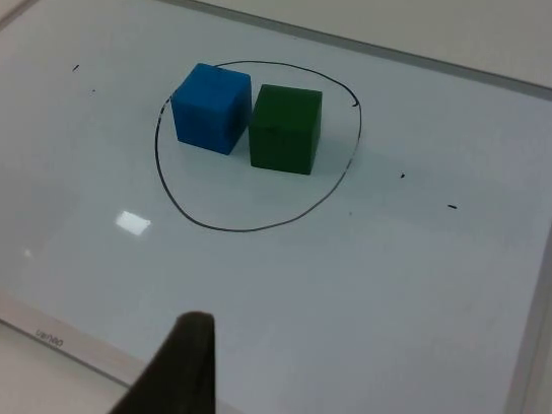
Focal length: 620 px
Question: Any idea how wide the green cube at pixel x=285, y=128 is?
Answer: roughly 53 mm

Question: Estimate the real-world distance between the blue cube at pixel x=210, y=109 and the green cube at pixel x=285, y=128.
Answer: It's about 63 mm.

